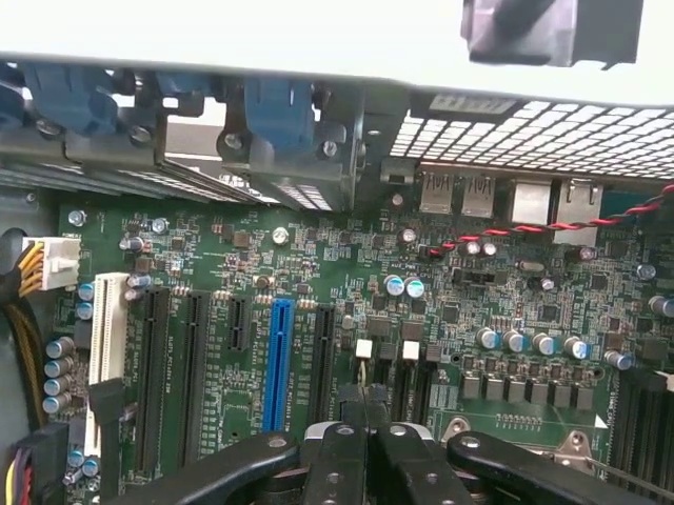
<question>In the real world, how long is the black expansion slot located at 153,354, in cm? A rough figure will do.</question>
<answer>Probably 9 centimetres.</answer>
